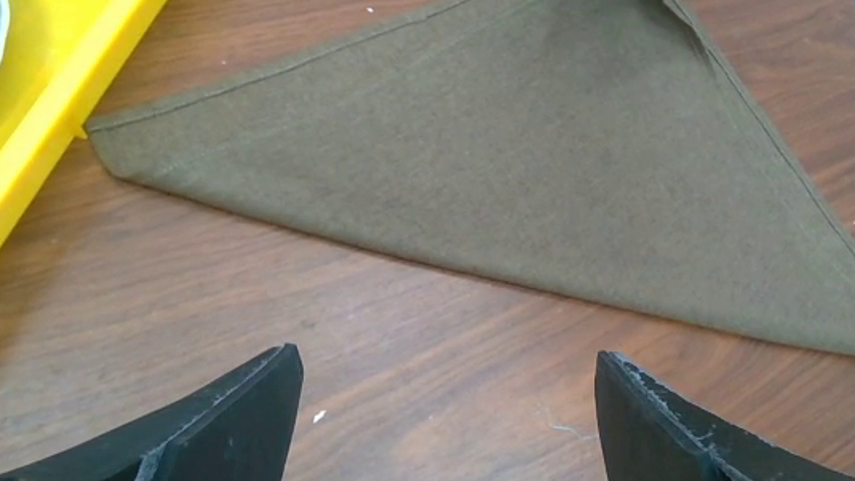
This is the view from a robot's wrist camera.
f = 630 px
Tell me the sideways distance I'd have to cover to line up with the yellow tray seen at (x=88, y=0). (in centimetres) Format: JSON Positive means right.

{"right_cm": -23.0}

side-to-side offset of the cloth seen at (x=545, y=131) from fingertips
(in centimetres) Format: JSON Positive means right.

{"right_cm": 5.9}

How far must the end effector move forward until its tips are level with the yellow tray seen at (x=88, y=0) in centimetres? Format: JSON

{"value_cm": 29.1}

